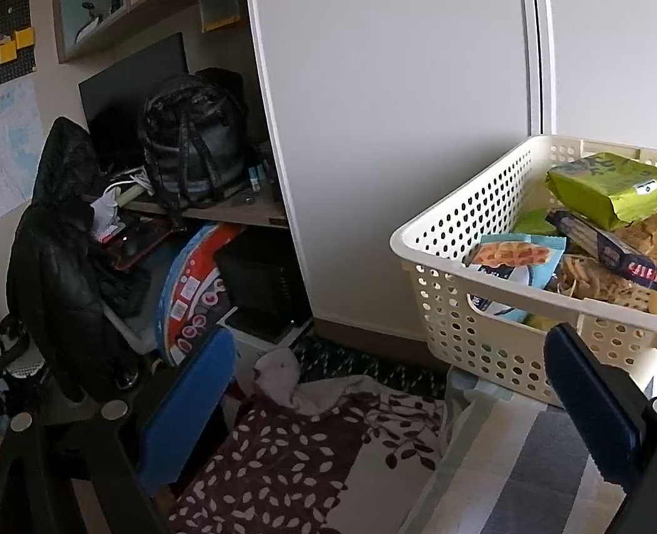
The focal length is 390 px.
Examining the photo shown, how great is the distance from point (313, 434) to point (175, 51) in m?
0.979

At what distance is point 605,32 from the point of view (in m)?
0.294

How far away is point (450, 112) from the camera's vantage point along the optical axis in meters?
0.459

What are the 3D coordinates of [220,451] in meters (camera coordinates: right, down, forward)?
(-0.220, 0.361, 0.676)

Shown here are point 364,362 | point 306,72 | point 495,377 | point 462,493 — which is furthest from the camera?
point 364,362

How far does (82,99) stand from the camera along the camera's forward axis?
4.245 feet

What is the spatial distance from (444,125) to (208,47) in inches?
40.70

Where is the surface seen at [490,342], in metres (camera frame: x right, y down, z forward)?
(0.101, 0.050, 0.227)

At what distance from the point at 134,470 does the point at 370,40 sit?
21.11 inches

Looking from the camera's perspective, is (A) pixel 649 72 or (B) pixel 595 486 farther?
(A) pixel 649 72

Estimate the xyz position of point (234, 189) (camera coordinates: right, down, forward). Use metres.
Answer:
(-0.235, -0.185, 0.920)

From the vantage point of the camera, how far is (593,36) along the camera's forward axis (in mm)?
306

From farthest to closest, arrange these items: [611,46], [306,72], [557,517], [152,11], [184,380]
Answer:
[152,11] → [306,72] → [611,46] → [557,517] → [184,380]

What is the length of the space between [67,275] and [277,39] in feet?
2.371

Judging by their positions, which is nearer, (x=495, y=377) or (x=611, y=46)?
(x=495, y=377)

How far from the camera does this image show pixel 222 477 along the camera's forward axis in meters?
0.625

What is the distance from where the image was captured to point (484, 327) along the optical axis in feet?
0.737

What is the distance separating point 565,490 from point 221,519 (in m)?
0.614

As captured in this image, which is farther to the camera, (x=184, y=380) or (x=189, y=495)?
(x=189, y=495)

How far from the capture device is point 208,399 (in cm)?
9.6

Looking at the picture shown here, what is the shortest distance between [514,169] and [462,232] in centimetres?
11.6

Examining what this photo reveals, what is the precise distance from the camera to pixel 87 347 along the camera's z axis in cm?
88.0

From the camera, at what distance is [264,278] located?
0.847 m
